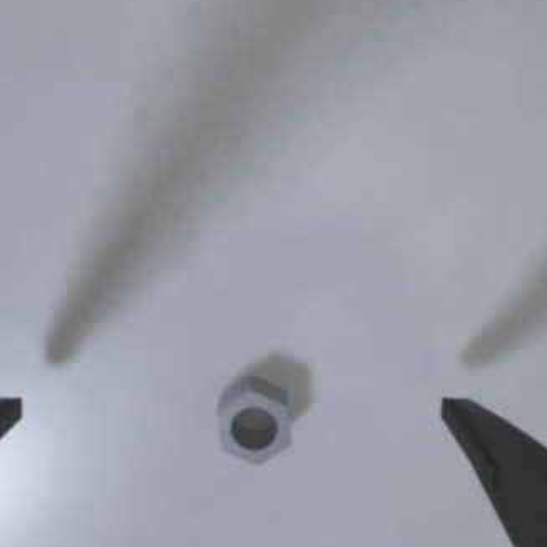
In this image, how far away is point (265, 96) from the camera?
0.125 m

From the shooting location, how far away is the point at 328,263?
13.5 centimetres

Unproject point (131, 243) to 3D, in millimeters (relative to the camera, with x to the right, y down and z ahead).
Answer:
(-33, -7, 134)

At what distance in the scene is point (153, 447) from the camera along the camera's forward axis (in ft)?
0.482

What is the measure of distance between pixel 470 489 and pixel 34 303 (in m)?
0.114

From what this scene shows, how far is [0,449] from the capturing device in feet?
0.483

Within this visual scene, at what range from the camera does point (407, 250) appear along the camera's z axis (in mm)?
134

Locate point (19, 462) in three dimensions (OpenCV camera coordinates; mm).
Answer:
(-63, 46, 148)

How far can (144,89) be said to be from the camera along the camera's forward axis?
0.410ft

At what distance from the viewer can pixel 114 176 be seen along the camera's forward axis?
13.0 centimetres

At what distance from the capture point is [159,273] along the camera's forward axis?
0.445ft
